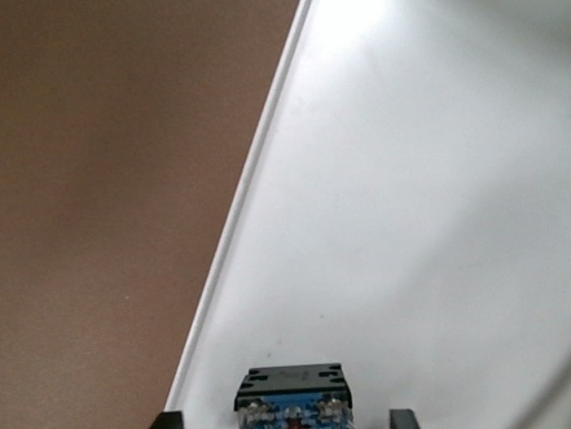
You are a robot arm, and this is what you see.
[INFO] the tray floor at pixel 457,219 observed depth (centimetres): 17.0
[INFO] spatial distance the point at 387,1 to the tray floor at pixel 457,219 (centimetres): 7.7
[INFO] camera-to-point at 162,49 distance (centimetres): 25.6
